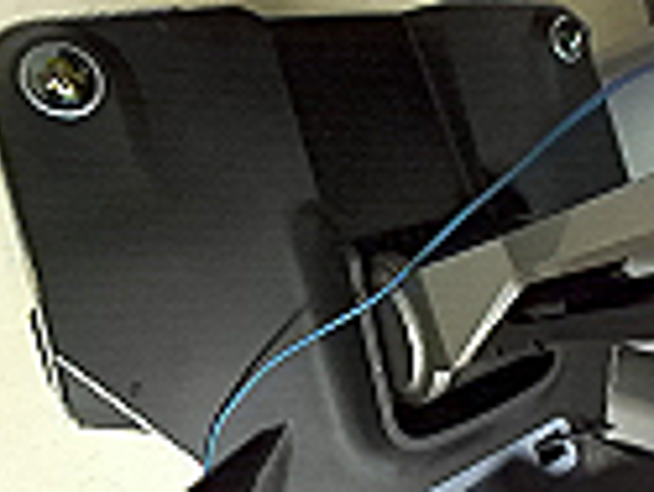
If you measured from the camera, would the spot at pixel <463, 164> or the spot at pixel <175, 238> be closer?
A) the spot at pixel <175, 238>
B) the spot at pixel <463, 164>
A
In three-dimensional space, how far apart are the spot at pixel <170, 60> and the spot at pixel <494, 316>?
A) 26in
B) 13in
B
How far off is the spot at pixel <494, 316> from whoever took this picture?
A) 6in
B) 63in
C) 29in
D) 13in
D
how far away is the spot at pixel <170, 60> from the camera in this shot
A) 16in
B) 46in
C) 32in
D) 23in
A
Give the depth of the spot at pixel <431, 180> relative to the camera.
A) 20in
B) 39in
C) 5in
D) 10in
A
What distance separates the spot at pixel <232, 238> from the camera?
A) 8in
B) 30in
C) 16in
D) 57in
C
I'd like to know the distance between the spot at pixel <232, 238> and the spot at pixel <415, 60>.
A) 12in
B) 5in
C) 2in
A
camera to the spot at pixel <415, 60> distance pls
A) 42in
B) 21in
B
